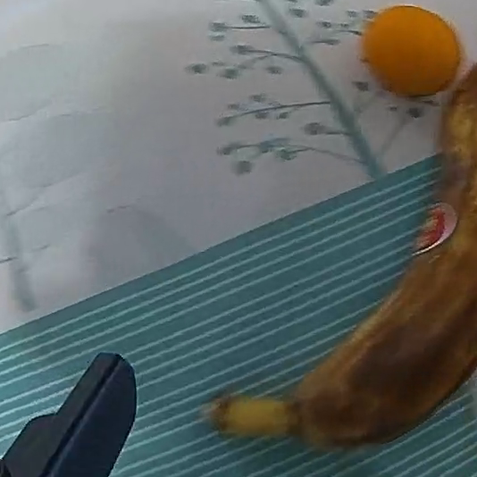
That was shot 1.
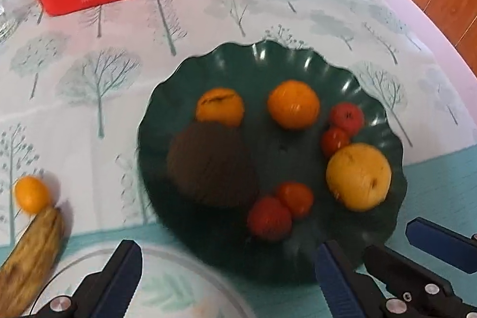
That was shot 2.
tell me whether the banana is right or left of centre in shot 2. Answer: Left
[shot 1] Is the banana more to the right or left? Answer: Right
